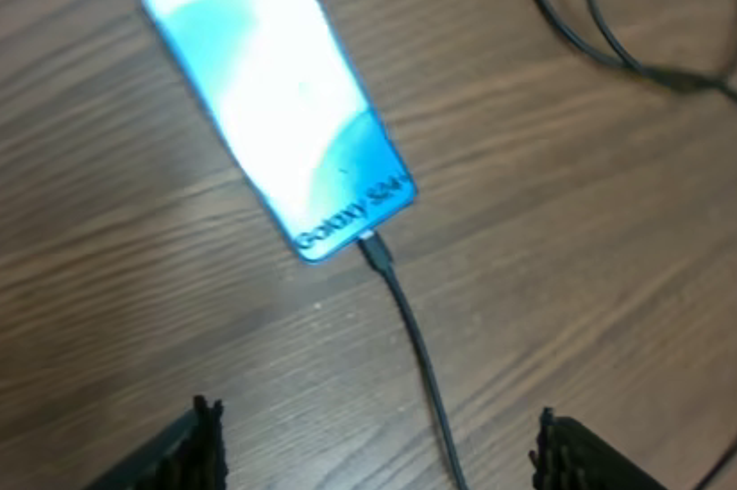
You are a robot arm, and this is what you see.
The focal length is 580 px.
Prompt: What lateral offset separates the small rectangular smartphone at x=235, y=11 from the gripper's fingertips?
Response: 7.3cm left

Prompt: What is the depth gap between the gripper fingertips and the small rectangular smartphone at x=235, y=11, along the approach direction only?
Response: ~23.1cm

Prompt: Compute the up-down displacement of the small rectangular smartphone at x=235, y=11 from the gripper's pointing axis in the gripper's frame.
Response: 4.5cm up

